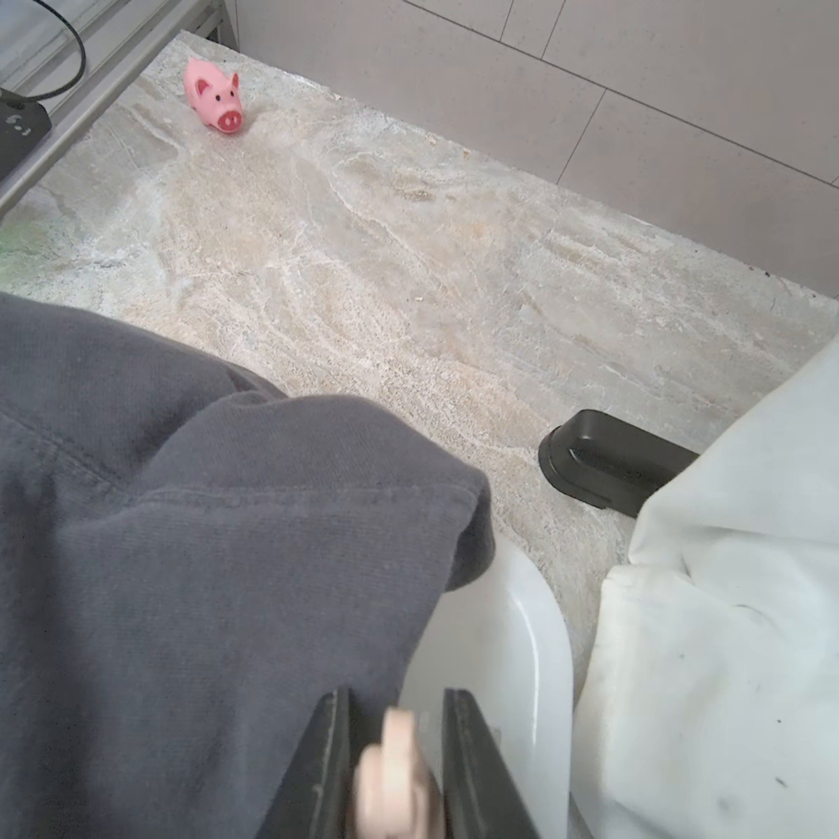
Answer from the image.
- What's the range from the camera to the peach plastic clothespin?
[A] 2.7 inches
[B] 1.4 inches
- [A] 2.7 inches
